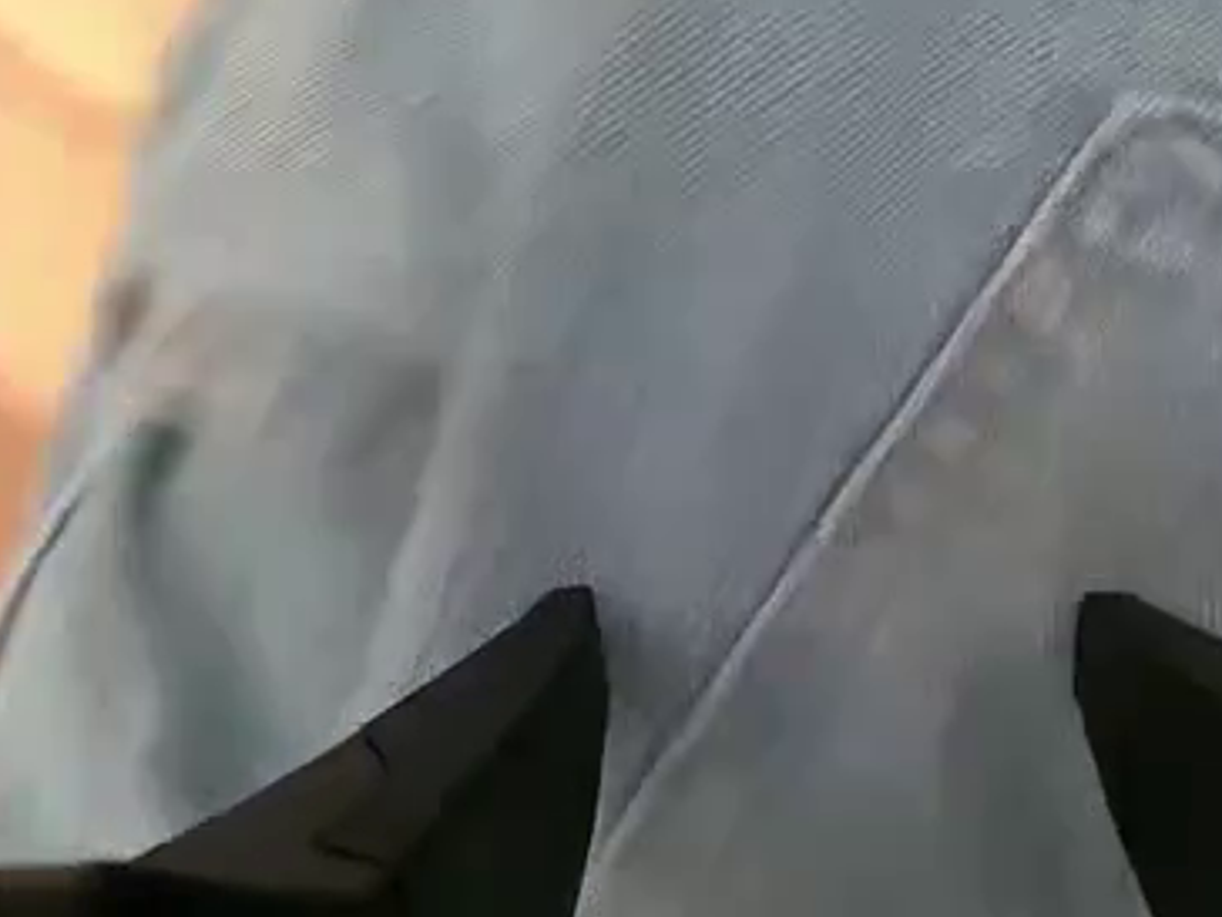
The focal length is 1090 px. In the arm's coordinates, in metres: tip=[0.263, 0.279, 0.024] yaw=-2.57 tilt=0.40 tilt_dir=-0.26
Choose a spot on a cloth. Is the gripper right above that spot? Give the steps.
Cloth: pixel (847, 250)
Where the gripper would land: (860, 635)
Gap right in the image ≈ -0.003 m
Gap up in the image ≈ 0.039 m
Image right, in the arm's axes = (cos(yaw), sin(yaw)) = (cos(-2.57), sin(-2.57)) = (-0.841, -0.541)
Image up, in the arm's axes = (-sin(yaw), cos(yaw)) = (0.541, -0.841)
Move = gap right × image right + gap up × image up = -0.003 × (-0.841, -0.541) + 0.039 × (0.541, -0.841) = (0.024, -0.031) m
Goal = tip + move = (0.263, 0.279) + (0.024, -0.031) = (0.287, 0.248) m
Length of the move = √(0.024² + (-0.031)²) = 0.039 m
Lined up (within 0.02 m)? 0.039 ≥ 0.02, so no
